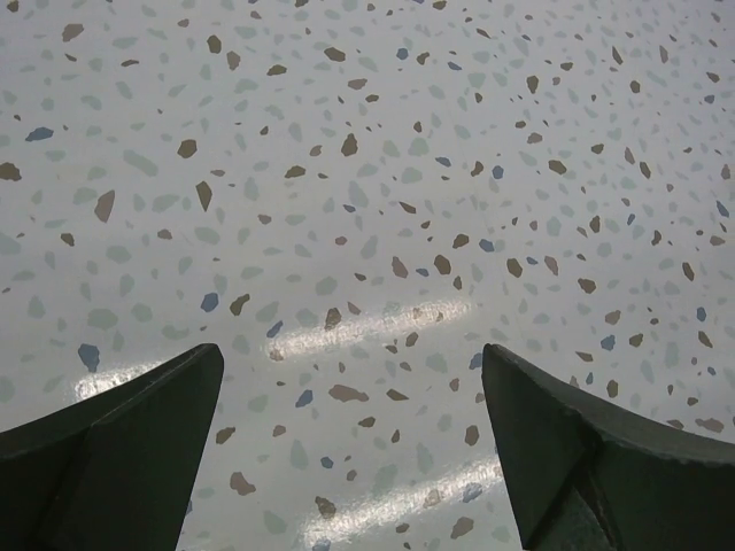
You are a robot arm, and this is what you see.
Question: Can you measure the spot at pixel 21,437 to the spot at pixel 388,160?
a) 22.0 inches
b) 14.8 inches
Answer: b)

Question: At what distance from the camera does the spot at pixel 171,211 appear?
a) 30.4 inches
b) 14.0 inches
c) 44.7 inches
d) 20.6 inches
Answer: b)

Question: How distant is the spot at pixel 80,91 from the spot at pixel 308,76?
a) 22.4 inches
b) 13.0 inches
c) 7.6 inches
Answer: c)

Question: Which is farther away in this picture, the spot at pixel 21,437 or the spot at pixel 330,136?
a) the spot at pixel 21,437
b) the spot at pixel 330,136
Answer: b)

